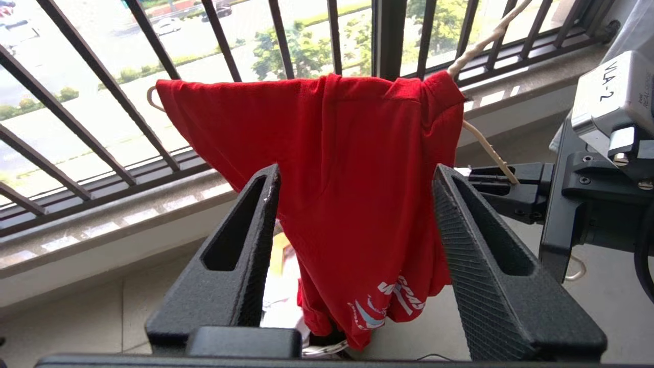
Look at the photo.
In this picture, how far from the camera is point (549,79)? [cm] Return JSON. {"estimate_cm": 109.9}
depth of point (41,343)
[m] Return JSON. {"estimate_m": 1.053}
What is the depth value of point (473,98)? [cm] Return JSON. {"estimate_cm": 109.2}
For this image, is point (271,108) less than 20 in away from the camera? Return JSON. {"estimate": true}
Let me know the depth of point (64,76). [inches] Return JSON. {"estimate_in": 27.3}
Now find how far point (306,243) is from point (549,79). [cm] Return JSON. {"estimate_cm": 115.1}
